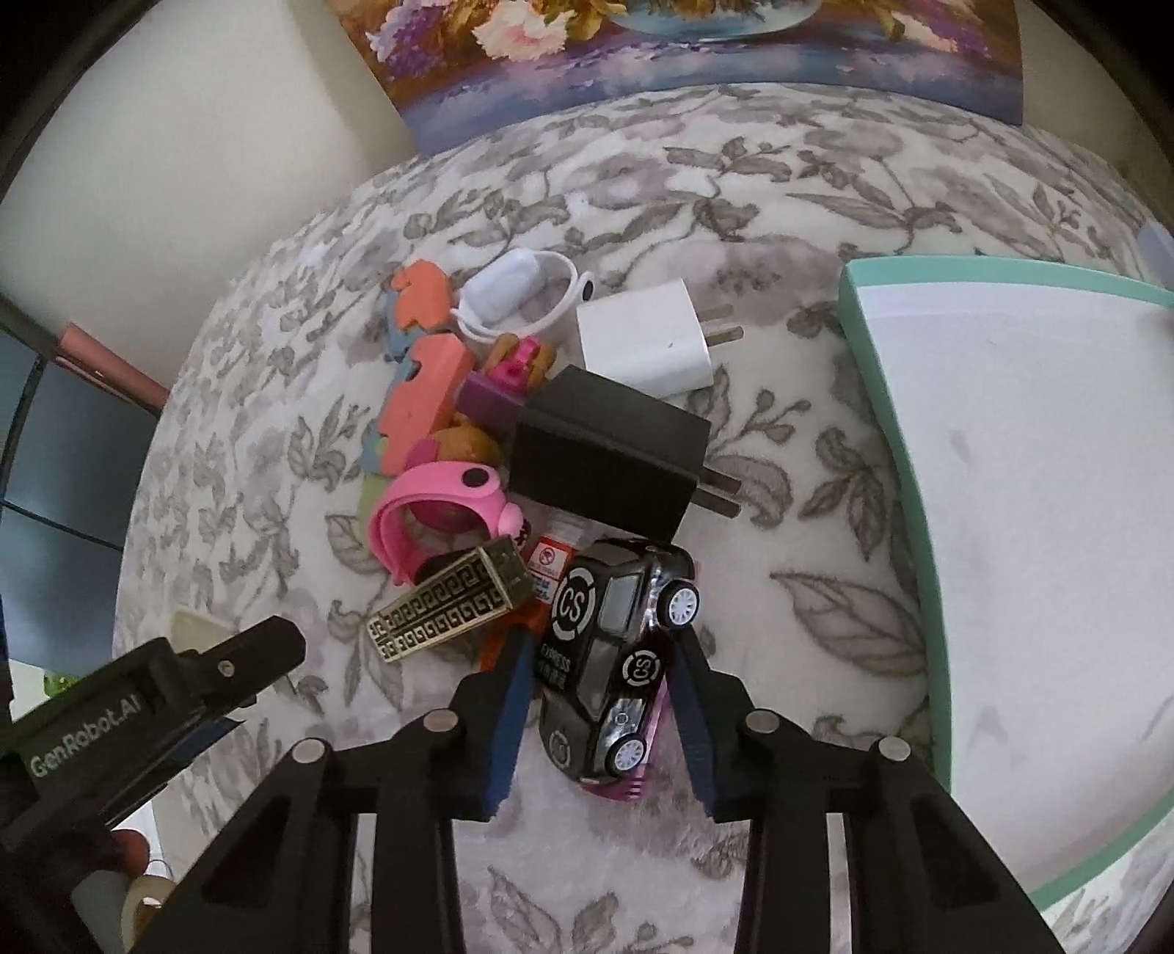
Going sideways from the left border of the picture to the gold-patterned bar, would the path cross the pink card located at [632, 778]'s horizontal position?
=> no
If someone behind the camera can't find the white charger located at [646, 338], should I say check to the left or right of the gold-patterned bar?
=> right
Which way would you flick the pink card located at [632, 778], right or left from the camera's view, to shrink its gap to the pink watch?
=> left
